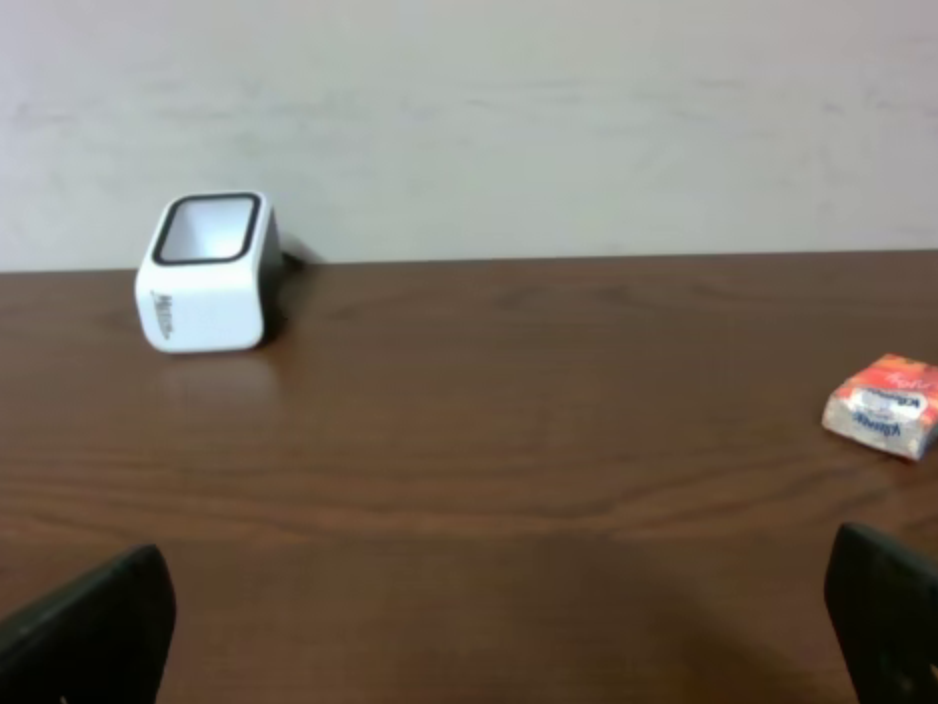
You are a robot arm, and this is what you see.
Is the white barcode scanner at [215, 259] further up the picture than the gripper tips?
yes
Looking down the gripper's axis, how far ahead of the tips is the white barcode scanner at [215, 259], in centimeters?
roughly 38.0 cm
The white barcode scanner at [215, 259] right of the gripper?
no
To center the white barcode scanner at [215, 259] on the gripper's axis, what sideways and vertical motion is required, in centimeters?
19.8 cm to the left; 5.8 cm down
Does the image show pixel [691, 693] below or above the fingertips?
below
